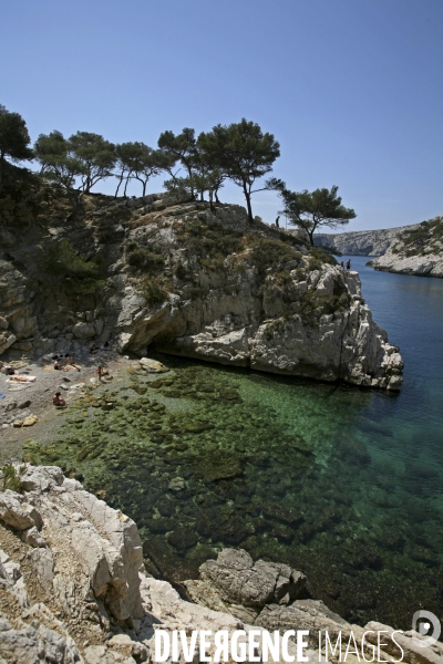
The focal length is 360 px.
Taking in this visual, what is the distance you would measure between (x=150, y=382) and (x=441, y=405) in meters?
20.3

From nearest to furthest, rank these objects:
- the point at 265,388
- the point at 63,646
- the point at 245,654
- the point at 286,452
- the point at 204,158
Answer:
1. the point at 63,646
2. the point at 245,654
3. the point at 286,452
4. the point at 265,388
5. the point at 204,158

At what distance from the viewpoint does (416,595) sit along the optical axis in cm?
1152

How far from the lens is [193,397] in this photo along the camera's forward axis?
954 inches

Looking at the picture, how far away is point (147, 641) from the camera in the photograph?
24.0ft

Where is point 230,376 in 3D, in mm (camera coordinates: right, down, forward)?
(737, 3513, 28391)

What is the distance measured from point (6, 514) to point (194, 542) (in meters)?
7.40

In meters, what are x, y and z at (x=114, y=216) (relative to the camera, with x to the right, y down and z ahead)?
(-12.16, -13.17, 41.25)

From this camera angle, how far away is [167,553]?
1268cm

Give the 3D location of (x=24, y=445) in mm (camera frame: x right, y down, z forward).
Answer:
(-9746, 5628, 17969)

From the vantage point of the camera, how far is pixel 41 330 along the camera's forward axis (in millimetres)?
29656

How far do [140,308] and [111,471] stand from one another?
17.1 metres

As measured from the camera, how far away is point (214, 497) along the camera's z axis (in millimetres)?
15516

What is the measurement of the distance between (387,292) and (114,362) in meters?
60.0

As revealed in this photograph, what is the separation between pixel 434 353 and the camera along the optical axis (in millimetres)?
35125

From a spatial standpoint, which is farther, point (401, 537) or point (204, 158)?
point (204, 158)

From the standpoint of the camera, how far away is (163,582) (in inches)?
406

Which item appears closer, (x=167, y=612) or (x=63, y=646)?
(x=63, y=646)

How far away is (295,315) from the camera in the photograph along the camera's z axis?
30.0 metres

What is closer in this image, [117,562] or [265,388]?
[117,562]

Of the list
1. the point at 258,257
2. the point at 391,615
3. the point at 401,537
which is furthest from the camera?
the point at 258,257

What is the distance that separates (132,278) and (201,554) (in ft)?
84.5

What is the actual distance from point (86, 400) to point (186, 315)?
1234cm
